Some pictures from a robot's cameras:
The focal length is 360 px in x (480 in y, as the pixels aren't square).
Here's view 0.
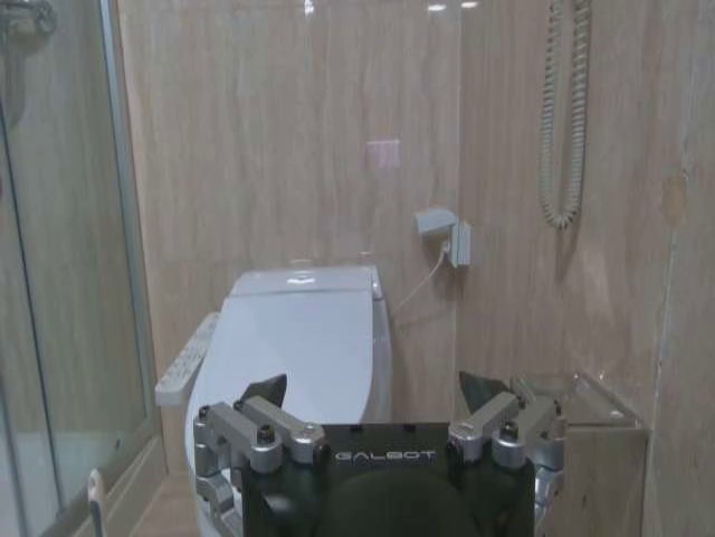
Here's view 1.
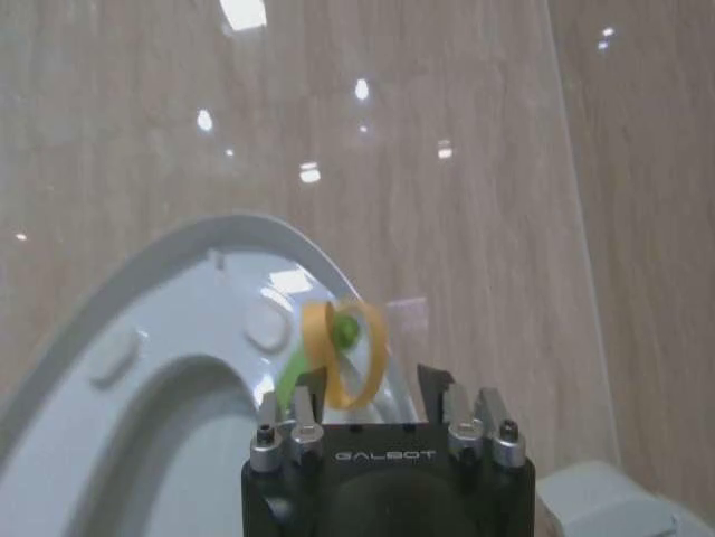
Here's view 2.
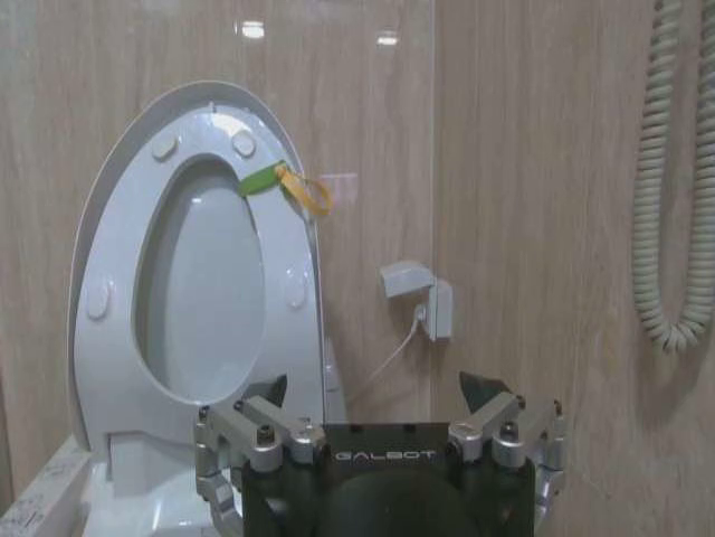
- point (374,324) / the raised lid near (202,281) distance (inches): 18.1
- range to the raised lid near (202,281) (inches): 24.6
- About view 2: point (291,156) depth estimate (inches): 24.1
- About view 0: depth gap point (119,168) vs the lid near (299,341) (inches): 14.6
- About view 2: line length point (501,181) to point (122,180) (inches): 24.8
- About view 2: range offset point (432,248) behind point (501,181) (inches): 14.3
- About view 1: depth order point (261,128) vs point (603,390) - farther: point (261,128)
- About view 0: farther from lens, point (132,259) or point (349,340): point (132,259)
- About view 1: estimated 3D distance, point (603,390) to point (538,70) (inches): 18.6
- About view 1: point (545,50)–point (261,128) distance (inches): 23.1
